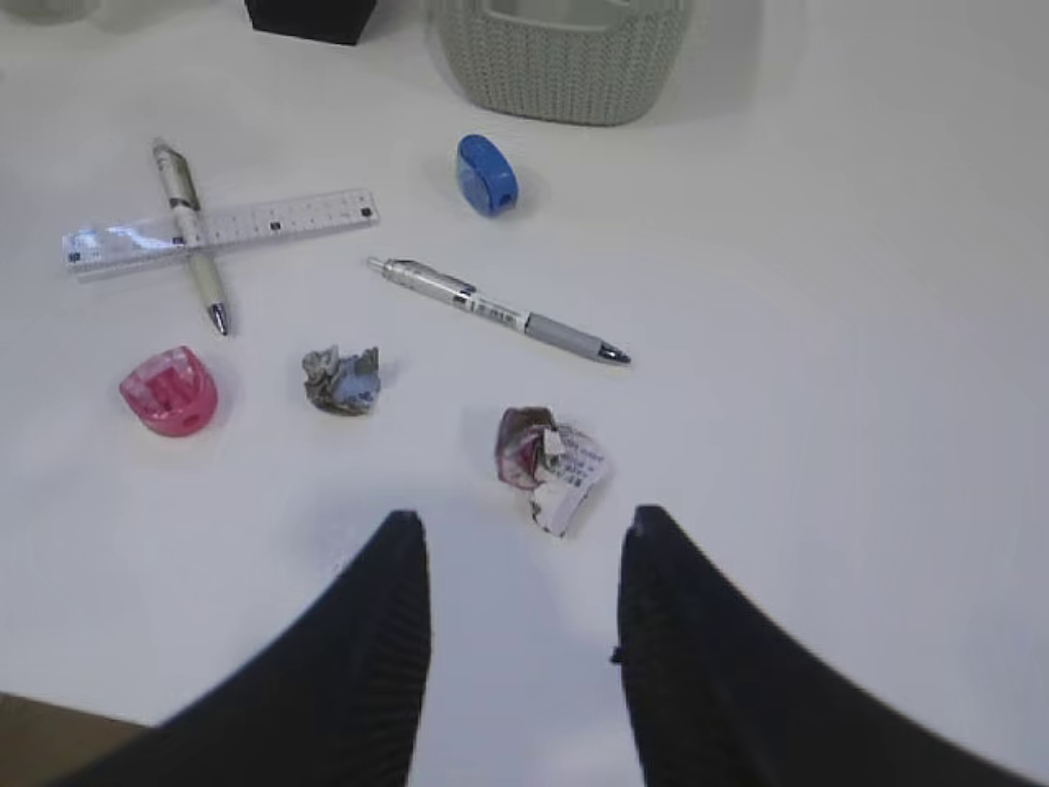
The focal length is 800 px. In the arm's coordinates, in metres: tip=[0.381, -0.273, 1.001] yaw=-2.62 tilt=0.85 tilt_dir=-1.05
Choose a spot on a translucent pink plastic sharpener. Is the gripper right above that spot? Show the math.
Translucent pink plastic sharpener: pixel (169, 392)
Going straight down, the gripper lands at: (512, 658)
Error right in the picture ≈ -0.161 m
Error up in the picture ≈ 0.120 m
Picture right, in the arm's axes = (cos(yaw), sin(yaw)) = (cos(-2.62), sin(-2.62)) = (-0.867, -0.498)
Picture up, in the arm's axes = (-sin(yaw), cos(yaw)) = (0.498, -0.867)
Move = error right × picture right + error up × picture up = -0.161 × (-0.867, -0.498) + 0.120 × (0.498, -0.867) = (0.199, -0.024) m
Target = tip + move = (0.381, -0.273) + (0.199, -0.024) = (0.580, -0.297) m
Length of the move = √(0.199² + (-0.024)²) = 0.200 m
Lined up (within 0.02 m)? 0.200 ≥ 0.02, so no
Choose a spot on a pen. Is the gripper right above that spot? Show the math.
Pen: pixel (410, 274)
Going straight down, the gripper lands at: (512, 658)
Error right in the picture ≈ -0.052 m
Error up in the picture ≈ 0.192 m
Picture right, in the arm's axes = (cos(yaw), sin(yaw)) = (cos(-2.62), sin(-2.62)) = (-0.867, -0.498)
Picture up, in the arm's axes = (-sin(yaw), cos(yaw)) = (0.498, -0.867)
Move = error right × picture right + error up × picture up = -0.052 × (-0.867, -0.498) + 0.192 × (0.498, -0.867) = (0.141, -0.141) m
Target = tip + move = (0.381, -0.273) + (0.141, -0.141) = (0.522, -0.414) m
Length of the move = √(0.141² + (-0.141)²) = 0.199 m
Lined up (within 0.02 m)? 0.199 ≥ 0.02, so no
